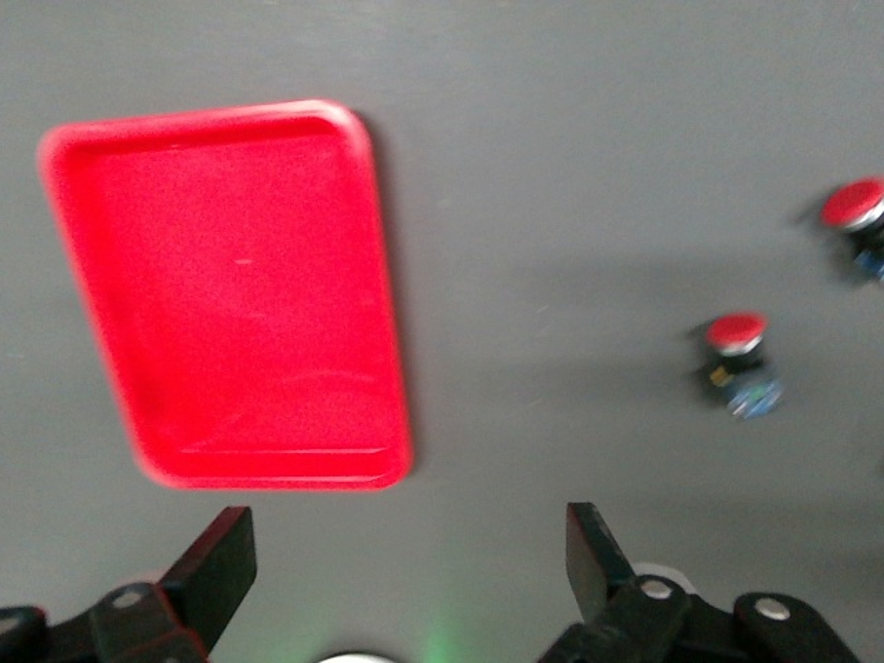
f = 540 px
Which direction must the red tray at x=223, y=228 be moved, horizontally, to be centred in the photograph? Right
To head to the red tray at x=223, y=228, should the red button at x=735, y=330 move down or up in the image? Up
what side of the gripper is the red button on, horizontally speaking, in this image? Right
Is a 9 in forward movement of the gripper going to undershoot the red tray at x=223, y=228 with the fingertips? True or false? True
